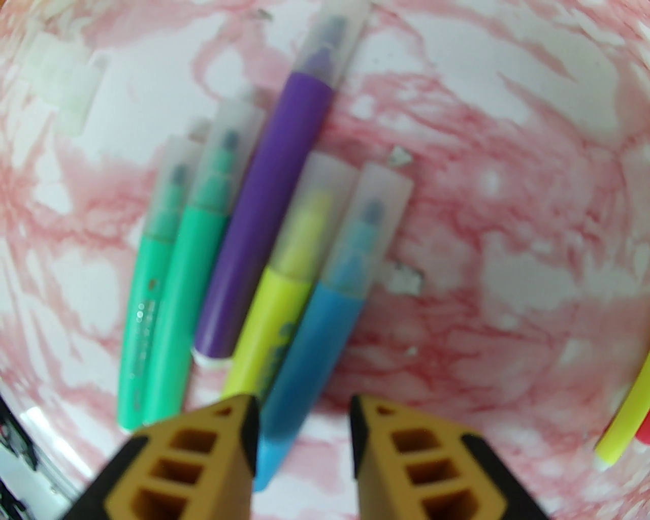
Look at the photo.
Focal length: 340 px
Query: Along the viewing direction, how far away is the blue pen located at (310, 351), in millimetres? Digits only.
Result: 95
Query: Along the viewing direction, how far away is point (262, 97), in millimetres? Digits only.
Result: 106
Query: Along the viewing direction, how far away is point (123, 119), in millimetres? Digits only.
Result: 123
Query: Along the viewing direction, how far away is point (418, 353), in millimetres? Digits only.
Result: 99
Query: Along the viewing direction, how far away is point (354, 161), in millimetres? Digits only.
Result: 100
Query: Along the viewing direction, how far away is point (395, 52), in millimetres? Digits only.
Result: 93
